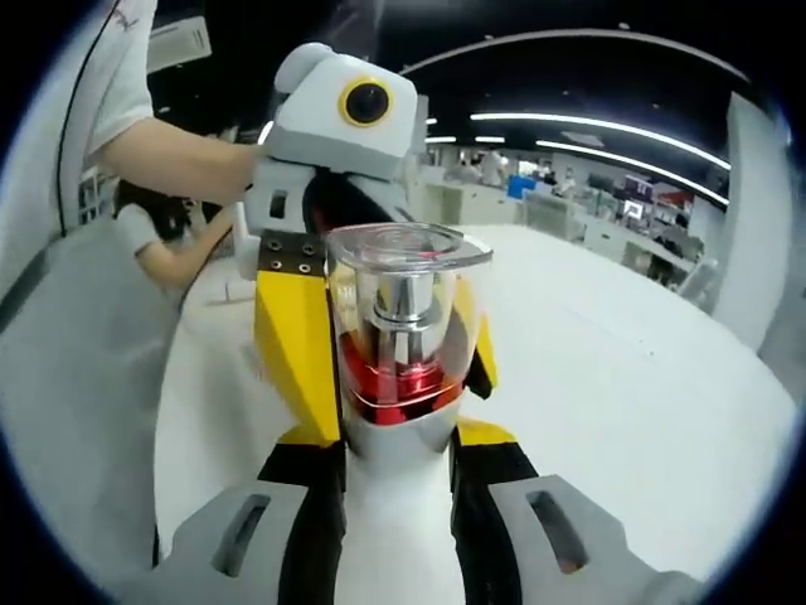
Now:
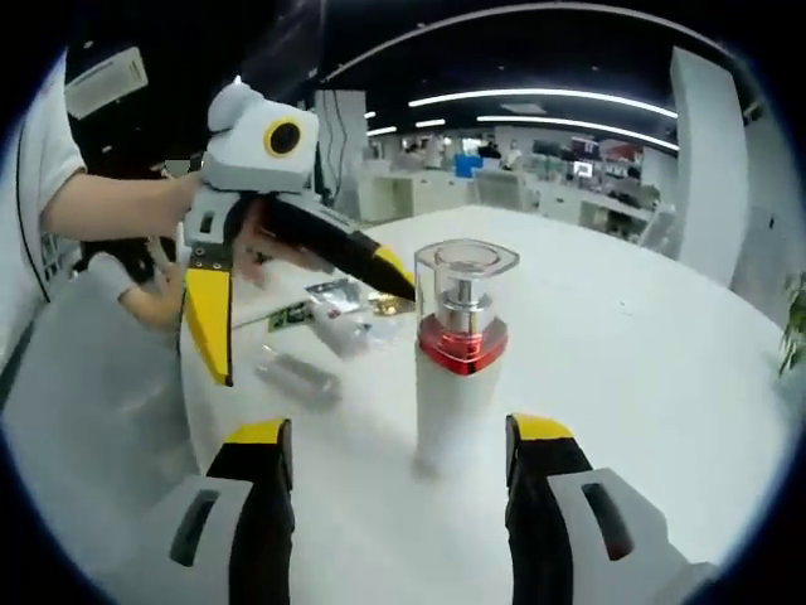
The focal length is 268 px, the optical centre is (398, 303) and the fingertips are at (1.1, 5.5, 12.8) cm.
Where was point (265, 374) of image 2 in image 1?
[248, 356]
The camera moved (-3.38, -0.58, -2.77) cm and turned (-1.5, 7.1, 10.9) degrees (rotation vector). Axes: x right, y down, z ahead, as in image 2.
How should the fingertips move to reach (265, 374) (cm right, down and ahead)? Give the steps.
Match in image 1: (248, 356)
Lens distortion: noticeable, but triangulation still works here
With the camera's turn undone = (248, 356) rotated by (1.5, -7.1, -10.9) degrees = (216, 385)
Parallax in x = 216 - 265 = -49 px
Pixels from centre = 216 - 398 = -182 px
Depth = (focal length * move right - pixels from centre * move ahead) / parallax = (268 * (-3.38) - (-182) * (-2.77)) / (-49) = (-905.84 - 504.14) / (-49) = -1409.98 / (-49) = 28.8 cm
Right of the camera ~ -16.1 cm
Down from the camera ~ 8.6 cm
From the fingertips = (right, down, depth) - fingertips = (-16.1, 8.6, 28.8) - (1.1, 5.5, 12.8) = (-17.2, 3.1, 16.0) cm
Between the fingers? no
